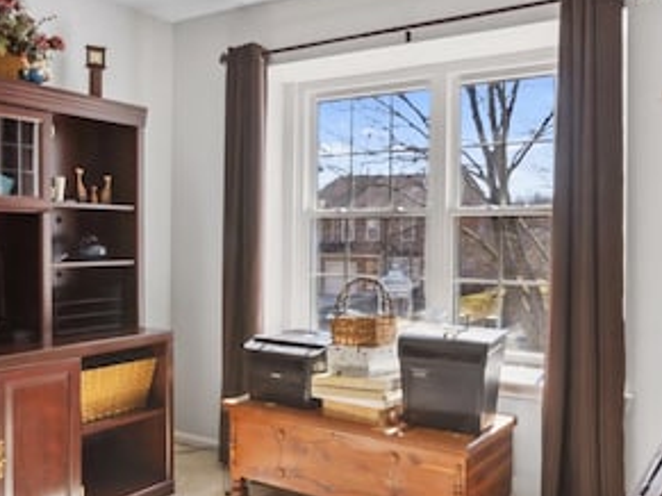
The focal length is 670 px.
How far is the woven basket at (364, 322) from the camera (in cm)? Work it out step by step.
Edge pixels: (362, 275), (362, 347)
Physical size: about 31.3 cm
Size in the image = 347 - 275 = 72 px
Distance = focal length * physical size / size in the image = 670 * 31.3 / 72 = 291.3 cm
